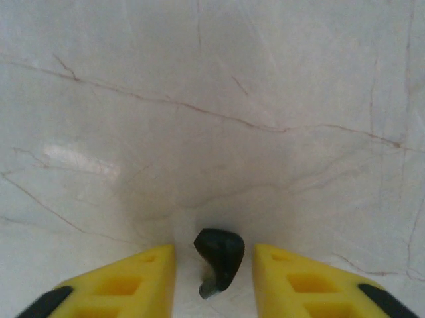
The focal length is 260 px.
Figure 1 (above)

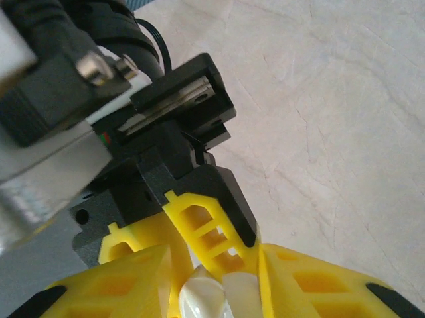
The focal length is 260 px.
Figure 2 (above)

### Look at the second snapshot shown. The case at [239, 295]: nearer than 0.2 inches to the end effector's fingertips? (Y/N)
N

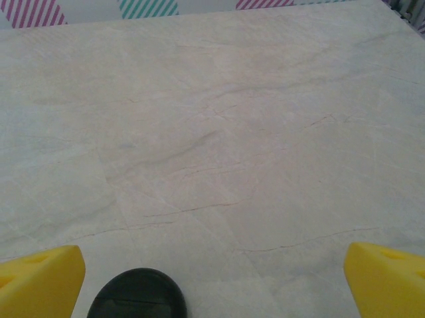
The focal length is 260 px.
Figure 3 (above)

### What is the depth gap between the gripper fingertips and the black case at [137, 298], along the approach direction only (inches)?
0.6

